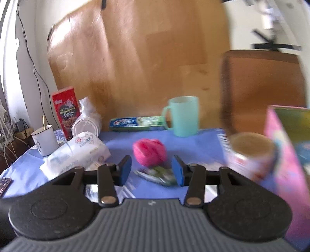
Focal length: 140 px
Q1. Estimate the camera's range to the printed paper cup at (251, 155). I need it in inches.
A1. approximately 6.7in

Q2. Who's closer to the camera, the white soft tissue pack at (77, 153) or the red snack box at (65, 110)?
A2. the white soft tissue pack

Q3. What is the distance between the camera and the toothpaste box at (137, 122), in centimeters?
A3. approximately 47.4cm

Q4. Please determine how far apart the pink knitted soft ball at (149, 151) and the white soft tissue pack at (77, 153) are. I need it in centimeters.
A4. approximately 15.7cm

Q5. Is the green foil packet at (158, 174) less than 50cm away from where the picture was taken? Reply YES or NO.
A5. YES

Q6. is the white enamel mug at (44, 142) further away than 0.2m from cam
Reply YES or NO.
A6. YES

